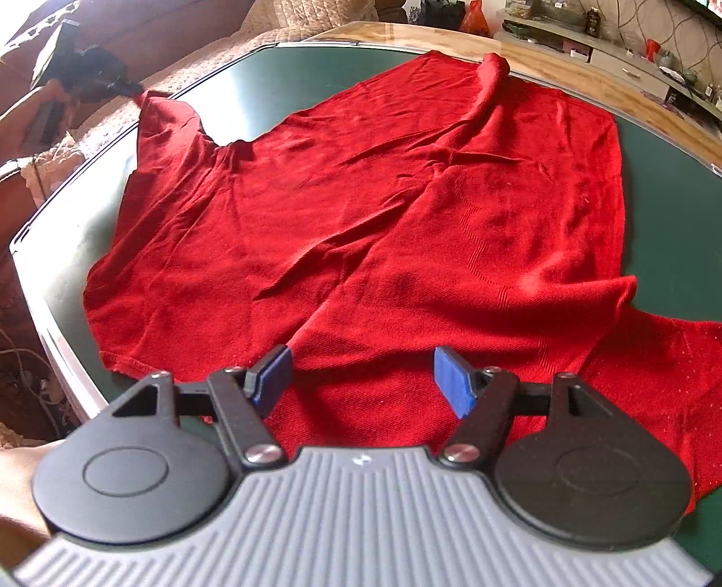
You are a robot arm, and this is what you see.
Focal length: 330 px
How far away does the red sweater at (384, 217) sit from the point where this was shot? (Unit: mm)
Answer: 216 millimetres
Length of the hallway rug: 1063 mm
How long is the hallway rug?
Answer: The hallway rug is 1063 mm long.
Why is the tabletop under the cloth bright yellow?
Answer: It isn't yellow; the tabletop is dark green.
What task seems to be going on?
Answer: Folding or spreading out a garment.
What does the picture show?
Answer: A red garment is spread out on a dark green tabletop, with a gripper in front and another hand-held device at the upper left pinching the cloth.
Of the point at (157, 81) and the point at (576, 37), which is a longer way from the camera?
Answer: the point at (576, 37)
